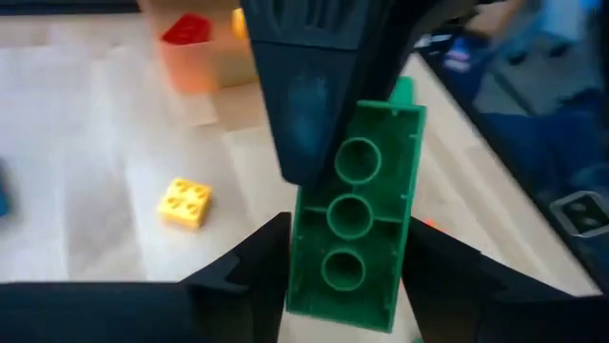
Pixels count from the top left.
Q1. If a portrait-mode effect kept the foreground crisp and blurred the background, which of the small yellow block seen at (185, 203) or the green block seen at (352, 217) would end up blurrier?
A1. The small yellow block.

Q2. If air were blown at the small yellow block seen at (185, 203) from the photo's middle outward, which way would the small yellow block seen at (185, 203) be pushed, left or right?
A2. Left.

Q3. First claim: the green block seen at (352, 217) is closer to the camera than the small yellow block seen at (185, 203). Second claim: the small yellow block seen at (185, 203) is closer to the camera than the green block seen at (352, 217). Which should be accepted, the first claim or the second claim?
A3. The first claim.

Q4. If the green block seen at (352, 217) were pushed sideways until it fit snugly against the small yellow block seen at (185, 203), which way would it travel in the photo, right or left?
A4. Left.

